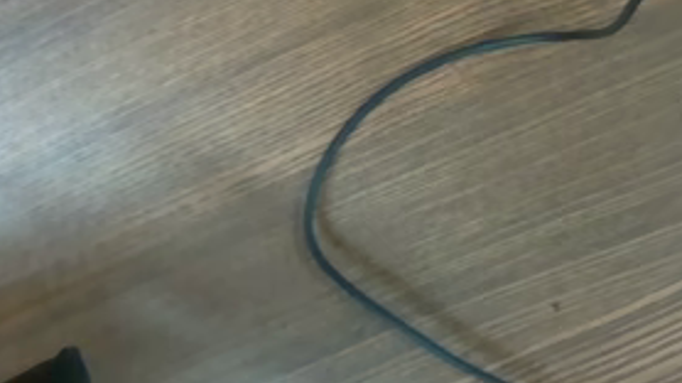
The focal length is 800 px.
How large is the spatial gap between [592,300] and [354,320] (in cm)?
11.0

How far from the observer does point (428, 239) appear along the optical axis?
368 millimetres

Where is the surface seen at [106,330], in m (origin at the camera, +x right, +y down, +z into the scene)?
(-0.105, 0.063, 0.398)

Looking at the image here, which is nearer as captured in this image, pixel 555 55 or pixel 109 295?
pixel 555 55

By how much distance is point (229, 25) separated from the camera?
0.375 metres

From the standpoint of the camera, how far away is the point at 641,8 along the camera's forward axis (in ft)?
1.119

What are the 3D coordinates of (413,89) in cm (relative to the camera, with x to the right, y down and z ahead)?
(3.4, -4.7, 36.3)

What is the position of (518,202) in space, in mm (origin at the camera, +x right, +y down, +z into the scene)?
(82, 5, 359)

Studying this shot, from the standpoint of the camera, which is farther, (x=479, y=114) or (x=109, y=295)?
(x=109, y=295)

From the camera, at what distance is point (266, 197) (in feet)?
1.245

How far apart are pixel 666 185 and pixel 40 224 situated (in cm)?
29.0

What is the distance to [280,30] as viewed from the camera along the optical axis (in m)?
0.371

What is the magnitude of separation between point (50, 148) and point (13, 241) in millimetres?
47

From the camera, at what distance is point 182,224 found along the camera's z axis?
0.387 meters

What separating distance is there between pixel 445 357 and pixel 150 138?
16.9 cm

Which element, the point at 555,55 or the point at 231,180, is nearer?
the point at 555,55

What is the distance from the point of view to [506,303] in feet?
1.197

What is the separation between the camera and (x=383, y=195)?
14.56 inches

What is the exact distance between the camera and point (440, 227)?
367 millimetres

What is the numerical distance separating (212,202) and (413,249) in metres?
0.095

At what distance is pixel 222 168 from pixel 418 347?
4.81 inches
